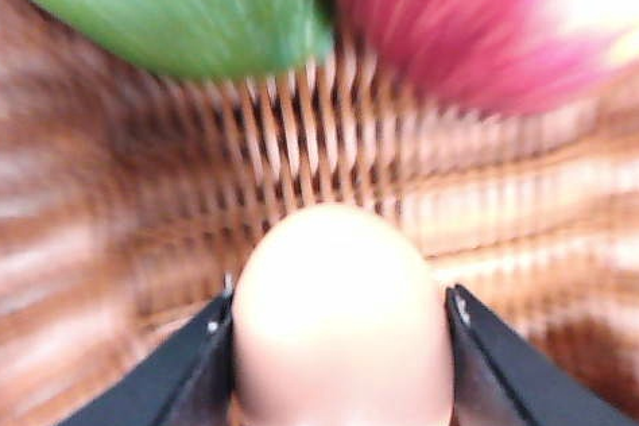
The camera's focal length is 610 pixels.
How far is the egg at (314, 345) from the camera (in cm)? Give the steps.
True size ~ 3.8 cm
Edges: (233, 345), (449, 345)
Apparent size = 449 - 233 = 216 px
Depth = focal length * true size / apparent size = 610 * 3.8 / 216 = 10.7 cm
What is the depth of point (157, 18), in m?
0.118
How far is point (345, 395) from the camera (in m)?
0.100
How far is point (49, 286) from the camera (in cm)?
14.4
